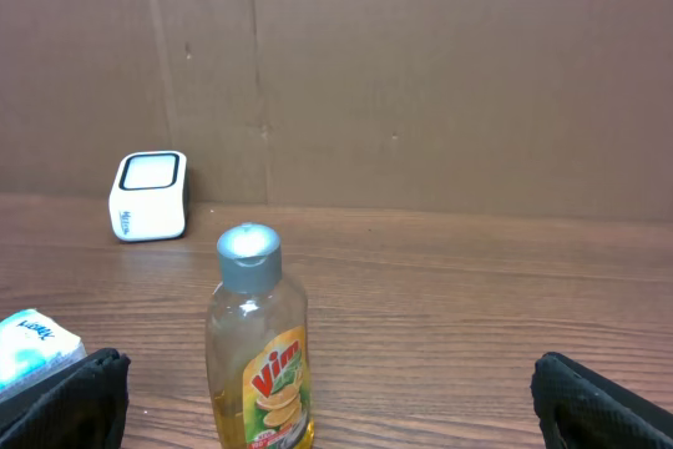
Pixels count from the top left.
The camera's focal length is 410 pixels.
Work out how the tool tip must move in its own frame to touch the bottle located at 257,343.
left by 0.043 m, then down by 0.071 m, then forward by 0.089 m

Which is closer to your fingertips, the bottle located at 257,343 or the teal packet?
bottle

